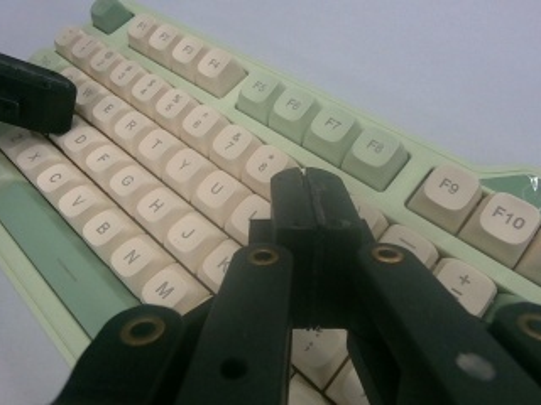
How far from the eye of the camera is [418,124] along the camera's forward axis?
7.20 inches

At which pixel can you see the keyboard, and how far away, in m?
(174, 142), 0.153 m

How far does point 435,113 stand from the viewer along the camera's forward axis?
0.185 meters

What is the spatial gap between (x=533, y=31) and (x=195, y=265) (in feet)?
0.749

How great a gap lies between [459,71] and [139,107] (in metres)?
0.168

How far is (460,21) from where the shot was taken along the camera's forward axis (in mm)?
220

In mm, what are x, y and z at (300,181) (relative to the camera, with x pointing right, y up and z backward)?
(7, 5, -88)

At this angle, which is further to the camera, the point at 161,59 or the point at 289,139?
the point at 161,59

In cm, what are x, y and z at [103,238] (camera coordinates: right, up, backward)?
(-6.1, -1.3, -13.5)

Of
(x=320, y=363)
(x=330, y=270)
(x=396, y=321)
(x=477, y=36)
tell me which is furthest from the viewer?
(x=477, y=36)

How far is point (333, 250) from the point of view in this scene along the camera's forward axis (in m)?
0.074

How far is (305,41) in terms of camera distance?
230 mm

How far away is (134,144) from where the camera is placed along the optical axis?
0.158 metres

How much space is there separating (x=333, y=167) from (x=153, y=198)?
70 millimetres

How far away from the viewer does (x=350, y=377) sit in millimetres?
99

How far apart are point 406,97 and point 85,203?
16.3cm

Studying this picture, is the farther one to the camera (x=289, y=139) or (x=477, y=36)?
(x=477, y=36)

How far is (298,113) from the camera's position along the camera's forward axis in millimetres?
144
